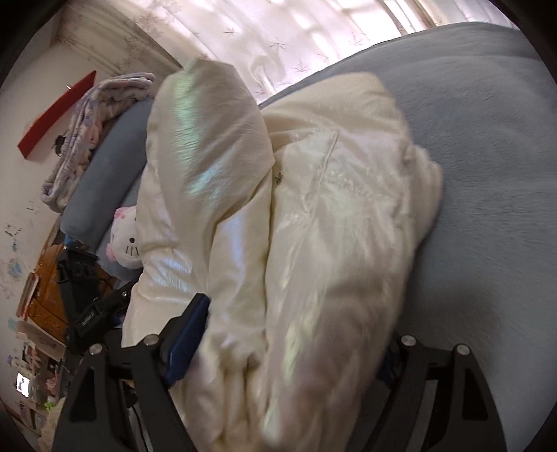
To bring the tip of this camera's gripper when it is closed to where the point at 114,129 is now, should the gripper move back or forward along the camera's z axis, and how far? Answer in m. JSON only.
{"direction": "forward", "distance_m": 0.415}

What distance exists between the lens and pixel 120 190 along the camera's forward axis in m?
0.578

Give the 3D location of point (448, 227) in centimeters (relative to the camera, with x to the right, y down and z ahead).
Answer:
(12.8, -0.9, 12.5)

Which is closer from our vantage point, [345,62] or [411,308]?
[411,308]

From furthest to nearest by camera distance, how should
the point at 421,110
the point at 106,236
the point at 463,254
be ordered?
the point at 106,236 → the point at 421,110 → the point at 463,254

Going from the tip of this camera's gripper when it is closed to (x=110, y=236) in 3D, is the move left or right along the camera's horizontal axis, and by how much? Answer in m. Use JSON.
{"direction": "left", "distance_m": 0.481}

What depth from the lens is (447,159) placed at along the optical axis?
14.2cm

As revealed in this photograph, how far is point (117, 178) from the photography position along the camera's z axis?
1.826 ft

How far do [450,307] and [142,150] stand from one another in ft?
2.907

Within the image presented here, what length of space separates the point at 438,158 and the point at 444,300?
0.131 meters

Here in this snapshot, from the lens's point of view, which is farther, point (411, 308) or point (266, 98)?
point (266, 98)

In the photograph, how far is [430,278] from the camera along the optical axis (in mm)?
121

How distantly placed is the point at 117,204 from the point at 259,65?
84.6cm

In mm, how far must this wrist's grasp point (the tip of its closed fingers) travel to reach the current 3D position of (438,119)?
251

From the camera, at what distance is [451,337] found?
0.090 metres

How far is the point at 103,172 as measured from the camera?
51.4 cm

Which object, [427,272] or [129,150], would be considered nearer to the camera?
[427,272]

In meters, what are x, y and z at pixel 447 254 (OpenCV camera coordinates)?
(0.120, 0.010, 0.119)

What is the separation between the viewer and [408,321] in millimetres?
117

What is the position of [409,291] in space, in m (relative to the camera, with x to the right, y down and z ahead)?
(0.092, 0.036, 0.129)

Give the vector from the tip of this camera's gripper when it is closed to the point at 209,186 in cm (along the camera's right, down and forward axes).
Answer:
(-4.2, -6.8, -1.3)

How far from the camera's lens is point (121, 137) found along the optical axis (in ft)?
1.793

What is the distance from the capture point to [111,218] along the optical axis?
0.565 metres

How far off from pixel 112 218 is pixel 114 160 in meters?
0.205

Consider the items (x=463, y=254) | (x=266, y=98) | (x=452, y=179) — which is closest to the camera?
(x=463, y=254)

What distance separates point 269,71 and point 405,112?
84.9cm

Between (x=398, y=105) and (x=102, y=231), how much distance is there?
2.782 ft
